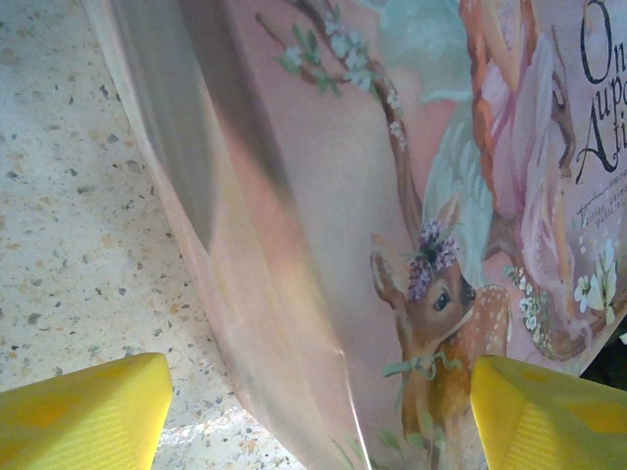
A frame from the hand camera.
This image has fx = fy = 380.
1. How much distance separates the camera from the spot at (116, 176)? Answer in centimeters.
12.1
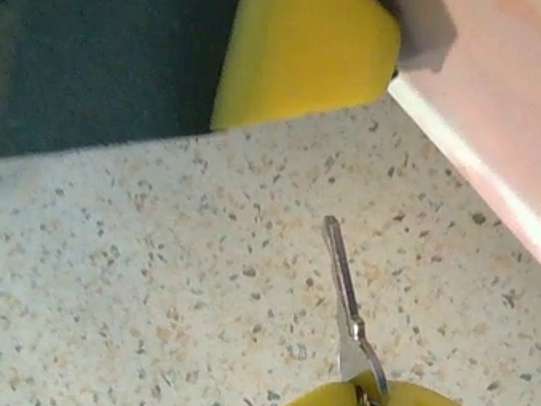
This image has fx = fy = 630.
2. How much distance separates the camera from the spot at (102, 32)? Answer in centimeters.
9.5
